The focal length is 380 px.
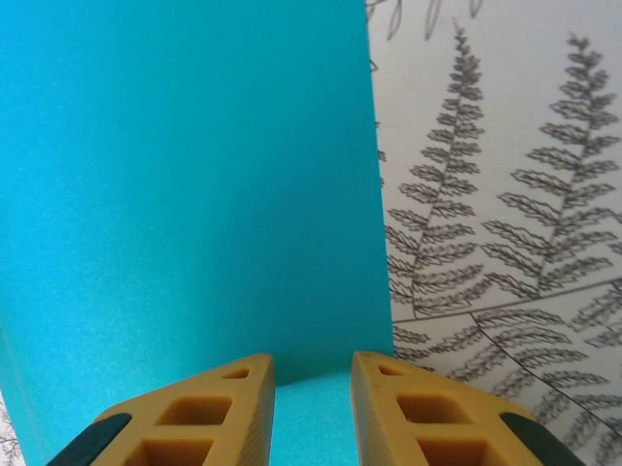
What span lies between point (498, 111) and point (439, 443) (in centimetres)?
5.7

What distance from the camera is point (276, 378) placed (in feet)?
0.33

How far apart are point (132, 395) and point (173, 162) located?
0.08 meters

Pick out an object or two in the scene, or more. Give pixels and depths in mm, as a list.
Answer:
- pale cloth (505,243): 73 mm

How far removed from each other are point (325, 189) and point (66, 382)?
0.13 meters

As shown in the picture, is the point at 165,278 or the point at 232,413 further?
the point at 165,278

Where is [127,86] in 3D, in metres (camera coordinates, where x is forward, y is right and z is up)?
(0.095, -0.046, 0.036)

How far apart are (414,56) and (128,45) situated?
68mm

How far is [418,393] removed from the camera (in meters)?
0.07

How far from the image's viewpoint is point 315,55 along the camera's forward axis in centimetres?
7.7

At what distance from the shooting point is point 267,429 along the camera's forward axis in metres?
0.08

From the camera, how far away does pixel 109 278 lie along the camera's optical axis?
0.12 meters

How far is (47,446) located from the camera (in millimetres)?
164

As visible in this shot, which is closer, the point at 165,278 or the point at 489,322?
the point at 489,322

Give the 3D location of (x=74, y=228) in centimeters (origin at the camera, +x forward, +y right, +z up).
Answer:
(11.6, -7.3, 0.1)

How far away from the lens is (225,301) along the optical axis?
0.328ft

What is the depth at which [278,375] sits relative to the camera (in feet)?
0.33

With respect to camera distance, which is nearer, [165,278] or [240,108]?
[240,108]
